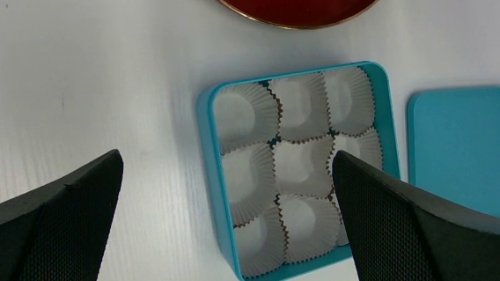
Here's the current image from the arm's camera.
Relative to the lid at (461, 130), is a leftward gripper move in the camera view a move away from or toward it?
(A) away from
(B) toward
A

Which side of the lid do I nudge, right or left, so it ends up farther from the middle of the image?
(A) left
(B) right
A

